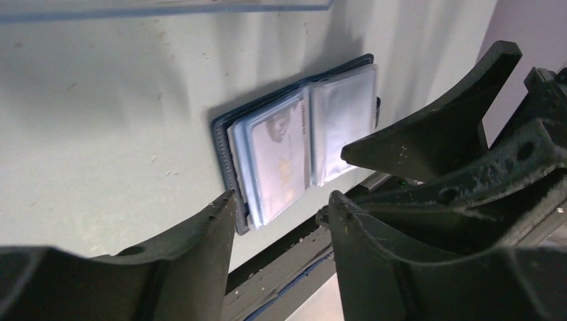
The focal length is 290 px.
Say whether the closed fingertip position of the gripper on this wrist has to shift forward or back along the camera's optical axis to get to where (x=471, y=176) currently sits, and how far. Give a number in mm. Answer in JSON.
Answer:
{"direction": "back", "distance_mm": 30}

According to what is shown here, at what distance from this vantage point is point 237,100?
0.582 ft

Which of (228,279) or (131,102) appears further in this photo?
(228,279)

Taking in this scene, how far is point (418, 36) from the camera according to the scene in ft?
1.04

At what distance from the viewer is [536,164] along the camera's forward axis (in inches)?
3.68

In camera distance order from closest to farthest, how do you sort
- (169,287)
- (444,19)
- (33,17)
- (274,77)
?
(169,287) → (33,17) → (274,77) → (444,19)

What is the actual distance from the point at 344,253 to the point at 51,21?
0.14m

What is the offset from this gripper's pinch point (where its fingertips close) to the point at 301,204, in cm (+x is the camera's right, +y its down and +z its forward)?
(1.7, 2.3, 13.0)

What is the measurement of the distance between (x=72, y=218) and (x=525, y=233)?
19.5cm

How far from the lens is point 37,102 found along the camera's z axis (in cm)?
11.0

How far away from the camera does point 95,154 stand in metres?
0.13

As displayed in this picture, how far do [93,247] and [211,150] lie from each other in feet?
0.26

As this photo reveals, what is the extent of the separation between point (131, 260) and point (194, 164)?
11.7 centimetres

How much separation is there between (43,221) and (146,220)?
1.87 inches

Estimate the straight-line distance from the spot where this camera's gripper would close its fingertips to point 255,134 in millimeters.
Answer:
54

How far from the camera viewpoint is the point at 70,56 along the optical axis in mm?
111

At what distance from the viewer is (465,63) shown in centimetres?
47.8

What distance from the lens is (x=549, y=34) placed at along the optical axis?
18.44 inches

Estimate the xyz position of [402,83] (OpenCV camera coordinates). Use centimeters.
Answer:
(13.5, -8.9, 33.3)

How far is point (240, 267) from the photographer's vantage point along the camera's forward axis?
250mm

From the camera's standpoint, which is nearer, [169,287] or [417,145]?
[169,287]

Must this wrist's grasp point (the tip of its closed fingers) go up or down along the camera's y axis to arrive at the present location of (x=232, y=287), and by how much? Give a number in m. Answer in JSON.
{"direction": "down", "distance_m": 0.091}

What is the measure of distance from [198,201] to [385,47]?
0.733ft

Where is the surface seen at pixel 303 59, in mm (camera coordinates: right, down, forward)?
(13, -72, 204)

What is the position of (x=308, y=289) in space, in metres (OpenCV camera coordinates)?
(0.029, 0.161, 0.359)

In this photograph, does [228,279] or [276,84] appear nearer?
[276,84]

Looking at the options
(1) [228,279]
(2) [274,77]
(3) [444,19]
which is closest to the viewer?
(2) [274,77]
